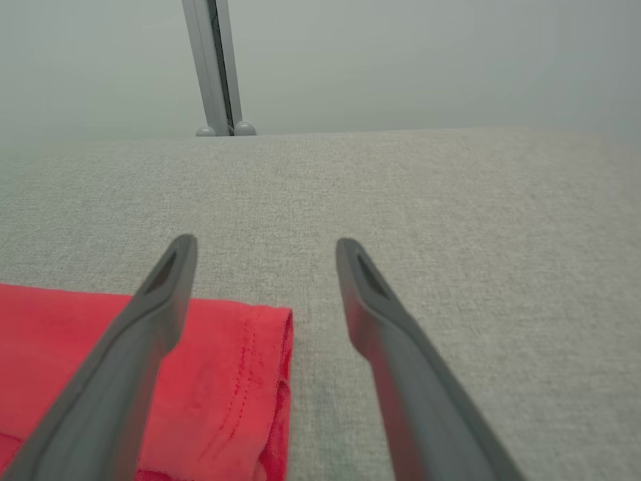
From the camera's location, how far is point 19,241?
0.686ft

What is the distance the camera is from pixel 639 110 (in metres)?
0.626

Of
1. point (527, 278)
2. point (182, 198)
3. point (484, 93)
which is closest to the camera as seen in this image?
point (527, 278)

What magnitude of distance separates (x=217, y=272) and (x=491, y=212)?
176 millimetres

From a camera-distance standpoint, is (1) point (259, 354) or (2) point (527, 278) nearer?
(1) point (259, 354)

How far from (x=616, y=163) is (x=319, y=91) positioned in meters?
0.422

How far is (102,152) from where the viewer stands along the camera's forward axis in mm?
322

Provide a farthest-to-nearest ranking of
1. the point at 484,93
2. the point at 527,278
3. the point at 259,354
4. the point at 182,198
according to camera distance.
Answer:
the point at 484,93 > the point at 182,198 > the point at 527,278 > the point at 259,354

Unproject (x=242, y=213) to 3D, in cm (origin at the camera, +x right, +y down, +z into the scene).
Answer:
(-5.2, -1.8, 23.6)

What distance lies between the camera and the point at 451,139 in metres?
0.337

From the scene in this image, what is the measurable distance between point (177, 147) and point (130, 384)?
310 millimetres

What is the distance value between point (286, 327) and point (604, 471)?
12.5cm

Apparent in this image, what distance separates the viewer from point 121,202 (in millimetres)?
244

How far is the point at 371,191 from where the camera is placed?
0.259 meters

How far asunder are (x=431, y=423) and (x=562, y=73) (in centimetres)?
69.5

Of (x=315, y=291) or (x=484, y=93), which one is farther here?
(x=484, y=93)

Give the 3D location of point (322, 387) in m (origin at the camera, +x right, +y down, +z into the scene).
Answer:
(0.001, 0.061, 0.152)

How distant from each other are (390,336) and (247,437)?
0.077 meters

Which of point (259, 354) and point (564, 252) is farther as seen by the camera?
point (564, 252)

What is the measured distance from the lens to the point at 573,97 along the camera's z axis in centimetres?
61.2

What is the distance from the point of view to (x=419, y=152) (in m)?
0.314

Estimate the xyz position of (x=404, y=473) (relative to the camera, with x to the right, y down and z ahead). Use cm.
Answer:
(1.5, 4.1, 6.6)

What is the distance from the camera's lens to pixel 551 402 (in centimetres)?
15.3
